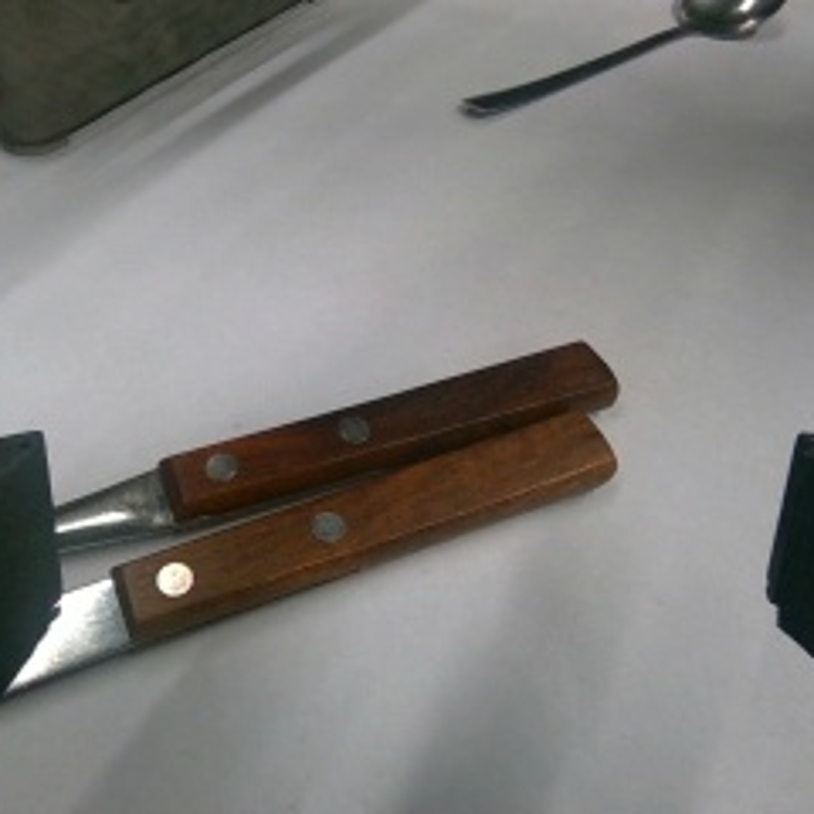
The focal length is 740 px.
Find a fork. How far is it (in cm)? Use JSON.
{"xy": [228, 479], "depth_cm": 13.6}
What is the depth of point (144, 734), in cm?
11.8
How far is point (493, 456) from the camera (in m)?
0.146
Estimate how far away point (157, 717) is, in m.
0.119
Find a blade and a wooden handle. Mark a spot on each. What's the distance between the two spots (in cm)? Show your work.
Blade: at (89, 635), depth ≈ 12.1 cm
Wooden handle: at (317, 540), depth ≈ 13.1 cm
Difference across the image ≈ 4.0 cm
Depth difference = 13.1 - 12.1 = 1.0 cm
Straight-line distance = √(difference across the image² + depth difference²) = √(4.0² + 1.0²) = 4.1 cm
